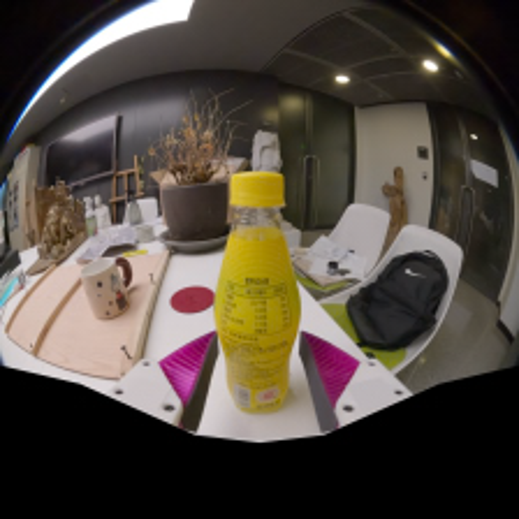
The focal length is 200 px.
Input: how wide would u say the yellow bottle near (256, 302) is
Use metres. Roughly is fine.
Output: 0.05 metres or so.
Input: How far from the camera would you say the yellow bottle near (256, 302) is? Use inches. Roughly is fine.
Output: Around 5 inches.
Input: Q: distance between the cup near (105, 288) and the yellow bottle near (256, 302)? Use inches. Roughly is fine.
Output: Looks like 13 inches.
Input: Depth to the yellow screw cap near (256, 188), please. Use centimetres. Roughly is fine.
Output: Its depth is about 10 centimetres.
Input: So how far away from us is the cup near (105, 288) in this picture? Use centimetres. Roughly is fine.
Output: About 28 centimetres.
